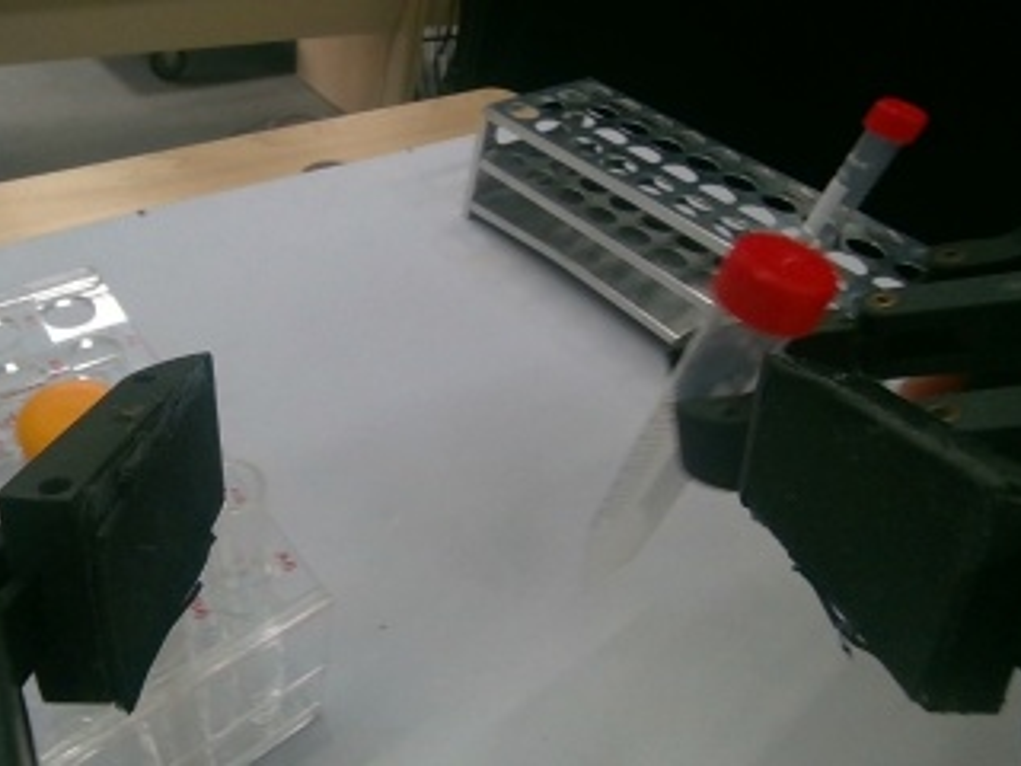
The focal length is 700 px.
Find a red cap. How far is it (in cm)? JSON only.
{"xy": [776, 282], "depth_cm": 12.8}
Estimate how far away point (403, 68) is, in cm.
180.0
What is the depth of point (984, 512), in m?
0.06
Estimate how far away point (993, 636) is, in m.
0.06
